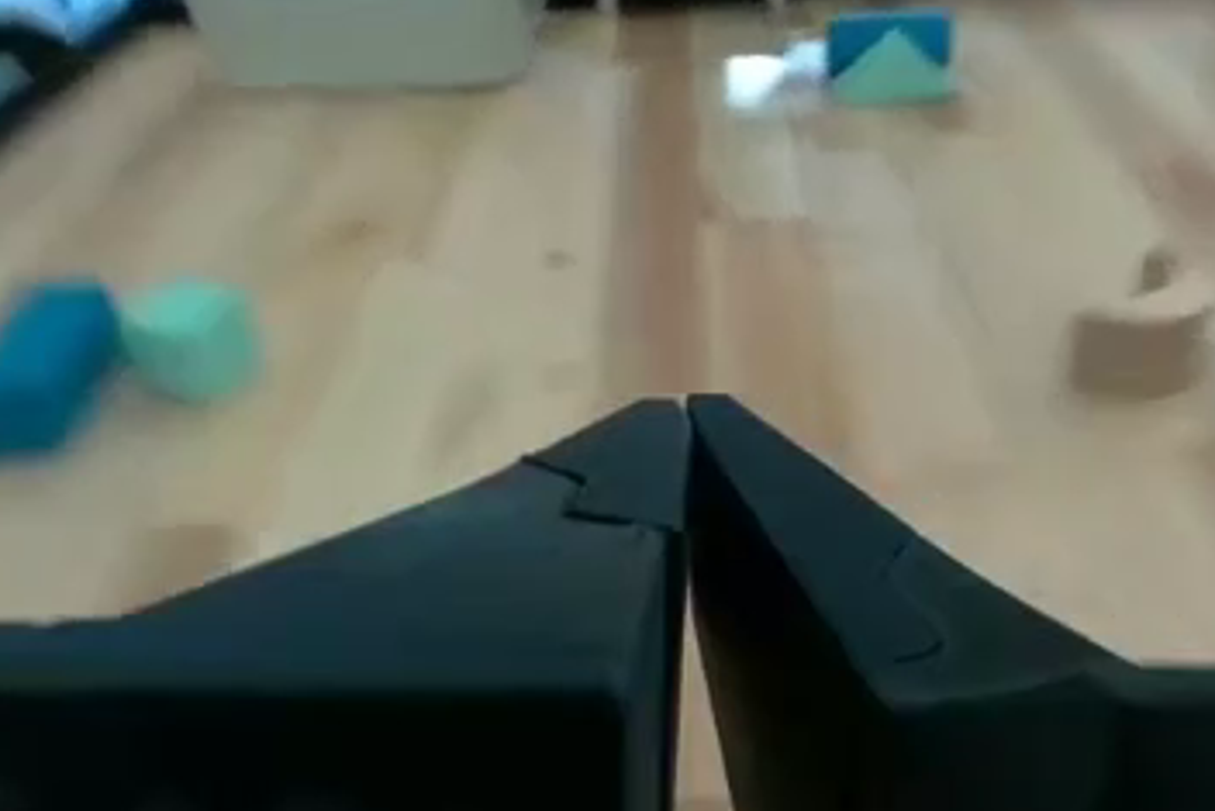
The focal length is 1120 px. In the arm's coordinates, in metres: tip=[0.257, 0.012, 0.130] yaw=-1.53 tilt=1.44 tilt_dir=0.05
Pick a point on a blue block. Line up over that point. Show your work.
Blue block: at (29, 384)
Where the gripper would land: below the image
Offset right in the image ≈ -0.189 m
Offset up in the image ≈ 0.199 m
Image right, in the arm's axes = (cos(yaw), sin(yaw)) = (cos(-1.53), sin(-1.53)) = (0.041, -0.999)
Image up, in the arm's axes = (-sin(yaw), cos(yaw)) = (0.999, 0.041)
Move = offset right × image right + offset up × image up = -0.189 × (0.041, -0.999) + 0.199 × (0.999, 0.041) = (0.191, 0.197) m
New position = tip + move = (0.257, 0.012) + (0.191, 0.197) = (0.448, 0.209) m
Length of the move = √(0.191² + 0.197²) = 0.274 m
Lined up already (within 0.02 m)? 0.274 ≥ 0.02, so no
